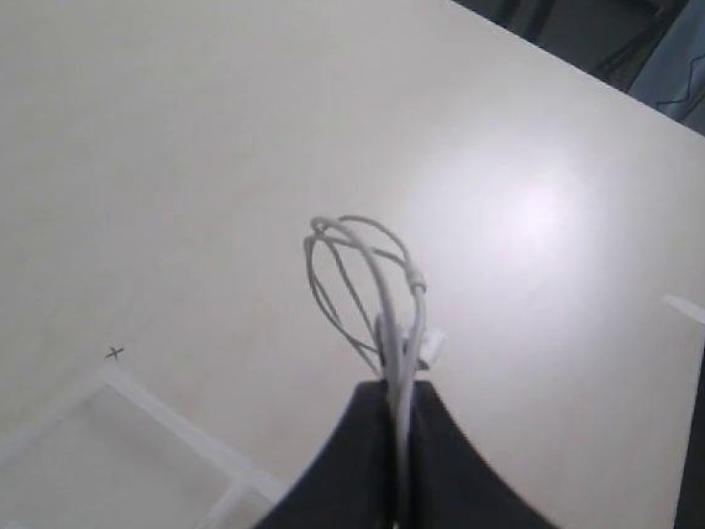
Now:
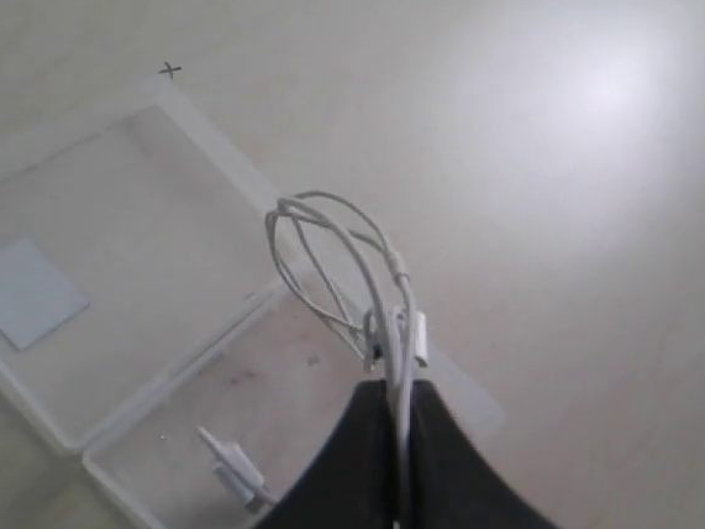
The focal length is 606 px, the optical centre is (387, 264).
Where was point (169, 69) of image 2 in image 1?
[114, 352]
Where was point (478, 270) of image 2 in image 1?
hidden
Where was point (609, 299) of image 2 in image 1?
[500, 450]
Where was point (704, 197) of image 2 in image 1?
[569, 340]
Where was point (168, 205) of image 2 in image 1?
[122, 465]
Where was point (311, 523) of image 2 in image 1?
on the gripper
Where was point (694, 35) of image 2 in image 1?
[539, 206]
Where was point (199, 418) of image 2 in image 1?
out of view
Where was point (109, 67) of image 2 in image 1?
[66, 363]
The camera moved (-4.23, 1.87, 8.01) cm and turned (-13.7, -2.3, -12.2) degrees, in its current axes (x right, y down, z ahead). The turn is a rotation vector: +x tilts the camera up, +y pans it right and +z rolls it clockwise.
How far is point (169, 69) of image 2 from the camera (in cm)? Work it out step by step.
Match in image 1: (114, 352)
Lens distortion: small
Without the rotation = (114, 352) rotated by (13.7, 2.3, 12.2) degrees = (144, 151)
Disparity in y = 151 - 69 = 82 px
Pixels from centre = 151 - 264 = -113 px
Depth = (focal length × move down - pixels from centre × move ahead) / disparity = (606 × 1.87 - (-113) × 8.01) / 82 = (1133.22 - (-905.13)) / 82 = 2038.35 / 82 = 24.9 cm
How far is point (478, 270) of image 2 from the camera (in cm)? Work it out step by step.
Match in image 1: hidden, so can't triangulate
Estimated depth ≈ 27.6 cm
